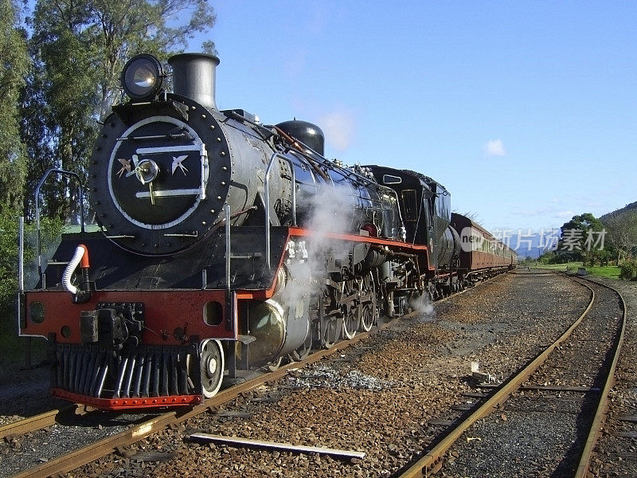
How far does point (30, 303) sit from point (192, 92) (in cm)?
295

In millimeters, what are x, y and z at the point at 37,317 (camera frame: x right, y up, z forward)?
(-2887, -804, 6207)

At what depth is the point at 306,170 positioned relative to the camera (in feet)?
27.1

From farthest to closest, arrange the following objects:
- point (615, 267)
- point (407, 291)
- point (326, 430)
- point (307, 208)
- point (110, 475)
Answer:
1. point (615, 267)
2. point (407, 291)
3. point (307, 208)
4. point (326, 430)
5. point (110, 475)

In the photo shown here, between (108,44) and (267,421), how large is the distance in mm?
22697

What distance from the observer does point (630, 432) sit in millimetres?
5039

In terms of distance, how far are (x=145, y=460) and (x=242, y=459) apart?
728 millimetres

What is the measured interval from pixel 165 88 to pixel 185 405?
3212 mm

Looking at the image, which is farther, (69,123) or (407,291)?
(69,123)

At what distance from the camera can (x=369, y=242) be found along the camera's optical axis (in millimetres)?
8914

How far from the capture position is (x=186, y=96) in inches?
274

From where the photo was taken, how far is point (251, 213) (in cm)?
688

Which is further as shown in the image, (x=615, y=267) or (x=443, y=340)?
(x=615, y=267)

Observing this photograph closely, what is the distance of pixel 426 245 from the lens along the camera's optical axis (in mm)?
13555

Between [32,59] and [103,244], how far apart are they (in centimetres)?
2052

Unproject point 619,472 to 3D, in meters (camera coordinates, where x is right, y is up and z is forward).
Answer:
(2.06, -1.60, 4.14)

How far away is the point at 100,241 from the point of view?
6758 millimetres

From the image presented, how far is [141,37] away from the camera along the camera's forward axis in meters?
25.3

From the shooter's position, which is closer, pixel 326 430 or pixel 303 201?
pixel 326 430

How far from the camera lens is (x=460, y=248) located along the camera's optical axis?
77.7 feet

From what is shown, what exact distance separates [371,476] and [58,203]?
2156 centimetres

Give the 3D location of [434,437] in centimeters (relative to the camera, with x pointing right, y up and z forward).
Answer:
(95, -163, 498)

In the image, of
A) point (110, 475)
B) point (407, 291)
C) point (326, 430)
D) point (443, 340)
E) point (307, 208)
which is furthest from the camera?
point (407, 291)
